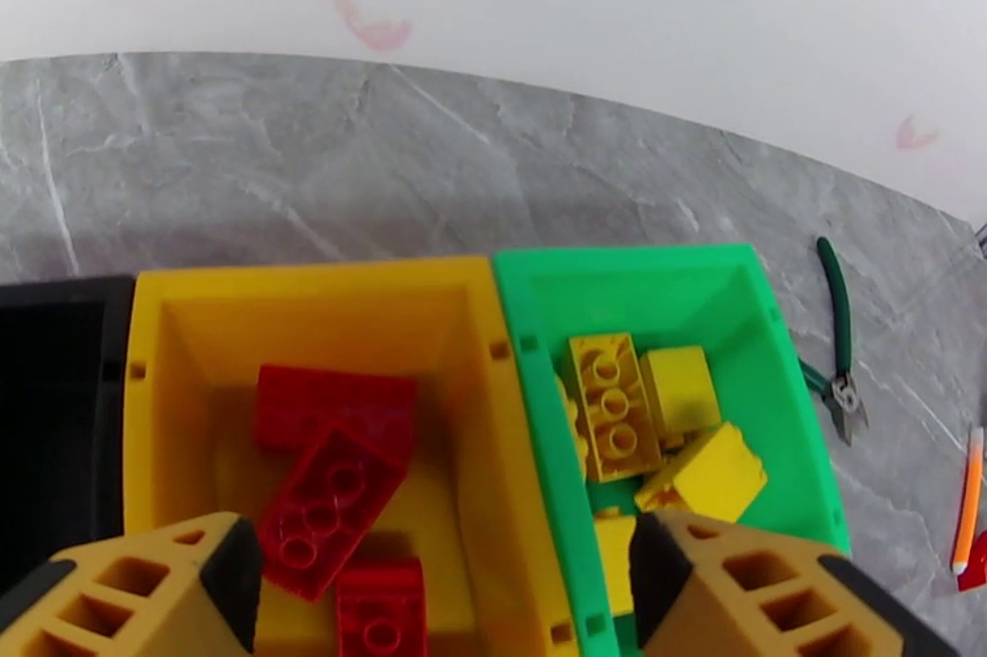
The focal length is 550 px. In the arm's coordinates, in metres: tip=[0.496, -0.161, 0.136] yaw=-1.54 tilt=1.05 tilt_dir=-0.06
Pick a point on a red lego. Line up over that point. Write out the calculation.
Red lego: at (382, 622)
Where the gripper would land: (405, 561)
Gap right in the picture ≈ -0.009 m
Gap up in the picture ≈ -0.024 m
Picture right, in the arm's axes = (cos(yaw), sin(yaw)) = (cos(-1.54), sin(-1.54)) = (0.031, -1.000)
Picture up, in the arm's axes = (-sin(yaw), cos(yaw)) = (1.000, 0.031)
Move = gap right * picture right + gap up * picture up = -0.009 * (0.031, -1.000) + (-0.024) * (1.000, 0.031) = (-0.024, 0.008) m
New position = tip + move = (0.496, -0.161) + (-0.024, 0.008) = (0.472, -0.153) m
Length of the move = sqrt((-0.024)^2 + 0.008^2) = 0.025 m
Lined up already (within 0.02 m)? 0.025 >= 0.02, so no
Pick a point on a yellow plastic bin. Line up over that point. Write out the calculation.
Yellow plastic bin: at (422, 319)
Where the gripper would land: (405, 561)
Gap right in the picture ≈ 0.000 m
Gap up in the picture ≈ 0.083 m
Picture right, in the arm's axes = (cos(yaw), sin(yaw)) = (cos(-1.54), sin(-1.54)) = (0.031, -1.000)
Picture up, in the arm's axes = (-sin(yaw), cos(yaw)) = (1.000, 0.031)
Move = gap right * picture right + gap up * picture up = 0.000 * (0.031, -1.000) + 0.083 * (1.000, 0.031) = (0.083, 0.003) m
New position = tip + move = (0.496, -0.161) + (0.083, 0.003) = (0.579, -0.158) m
Length of the move = sqrt(0.083^2 + 0.003^2) = 0.083 m
Lined up already (within 0.02 m)? 0.083 >= 0.02, so no
